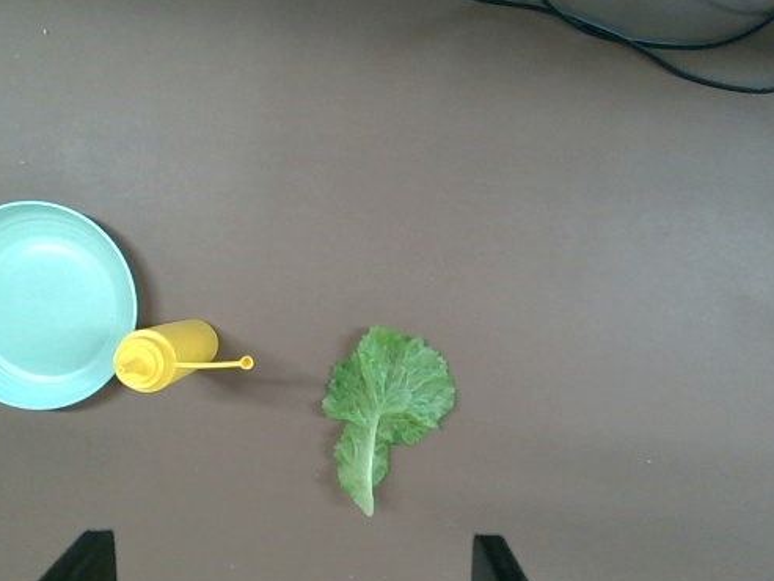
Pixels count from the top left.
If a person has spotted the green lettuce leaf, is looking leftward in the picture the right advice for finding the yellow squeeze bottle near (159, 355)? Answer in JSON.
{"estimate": "yes"}
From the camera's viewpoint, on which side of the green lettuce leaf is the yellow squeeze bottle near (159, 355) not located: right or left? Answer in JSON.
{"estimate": "right"}
